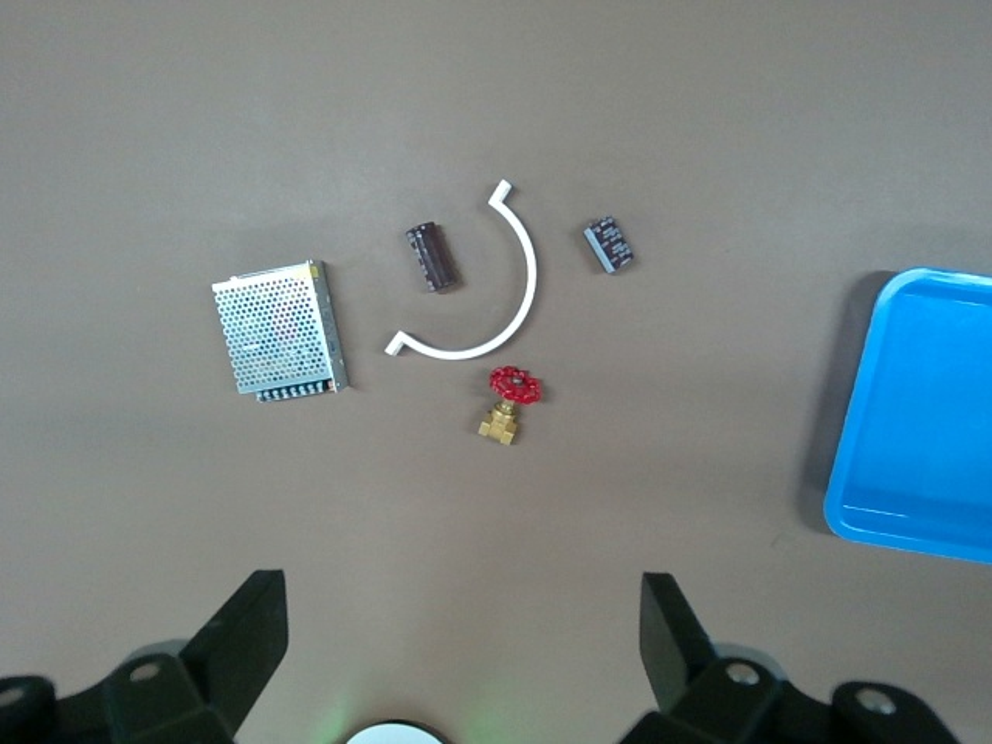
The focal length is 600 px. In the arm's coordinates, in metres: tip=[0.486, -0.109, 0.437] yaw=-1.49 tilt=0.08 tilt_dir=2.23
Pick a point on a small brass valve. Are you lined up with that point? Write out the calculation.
Small brass valve: pixel (507, 403)
Where the gripper would land: (519, 386)
Gap right in the image ~ -0.013 m
Gap up in the image ~ -0.020 m
Image right, in the arm's axes = (cos(yaw), sin(yaw)) = (cos(-1.49), sin(-1.49)) = (0.081, -0.997)
Image up, in the arm's axes = (-sin(yaw), cos(yaw)) = (0.997, 0.081)
Move = gap right * image right + gap up * image up = -0.013 * (0.081, -0.997) + (-0.020) * (0.997, 0.081) = (-0.021, 0.011) m
New position = tip + move = (0.486, -0.109) + (-0.021, 0.011) = (0.465, -0.098) m
Length of the move = sqrt((-0.021)**2 + 0.011**2) = 0.024 m
Lined up (within 0.02 m)? 0.024 >= 0.02, so no
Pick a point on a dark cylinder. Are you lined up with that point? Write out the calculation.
Dark cylinder: pixel (431, 256)
Where the gripper would land: (519, 386)
Gap right in the image ~ -0.080 m
Gap up in the image ~ 0.124 m
Image right, in the arm's axes = (cos(yaw), sin(yaw)) = (cos(-1.49), sin(-1.49)) = (0.081, -0.997)
Image up, in the arm's axes = (-sin(yaw), cos(yaw)) = (0.997, 0.081)
Move = gap right * image right + gap up * image up = -0.080 * (0.081, -0.997) + 0.124 * (0.997, 0.081) = (0.117, 0.090) m
New position = tip + move = (0.486, -0.109) + (0.117, 0.090) = (0.603, -0.019) m
Length of the move = sqrt(0.117**2 + 0.090**2) = 0.148 m
Lined up (within 0.02 m)? 0.148 >= 0.02, so no
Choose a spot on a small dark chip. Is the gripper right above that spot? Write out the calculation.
Small dark chip: pixel (608, 242)
Where the gripper would land: (519, 386)
Gap right in the image ~ 0.083 m
Gap up in the image ~ 0.132 m
Image right, in the arm's axes = (cos(yaw), sin(yaw)) = (cos(-1.49), sin(-1.49)) = (0.081, -0.997)
Image up, in the arm's axes = (-sin(yaw), cos(yaw)) = (0.997, 0.081)
Move = gap right * image right + gap up * image up = 0.083 * (0.081, -0.997) + 0.132 * (0.997, 0.081) = (0.138, -0.072) m
New position = tip + move = (0.486, -0.109) + (0.138, -0.072) = (0.624, -0.181) m
Length of the move = sqrt(0.138**2 + (-0.072)**2) = 0.156 m
Lined up (within 0.02 m)? 0.156 >= 0.02, so no
